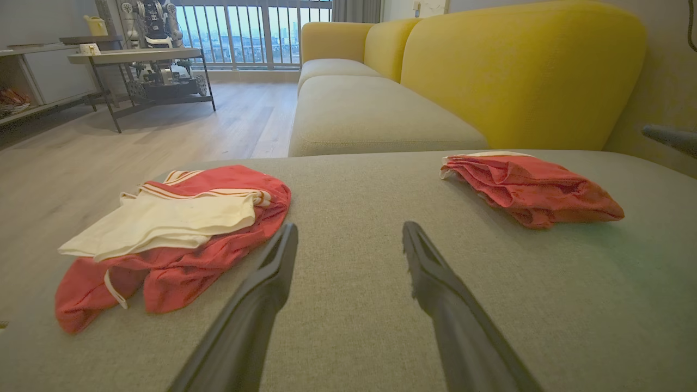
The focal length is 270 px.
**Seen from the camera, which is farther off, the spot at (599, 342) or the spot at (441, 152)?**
the spot at (441, 152)

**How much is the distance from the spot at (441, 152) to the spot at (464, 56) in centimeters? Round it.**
65 centimeters

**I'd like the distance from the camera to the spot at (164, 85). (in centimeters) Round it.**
236 centimeters

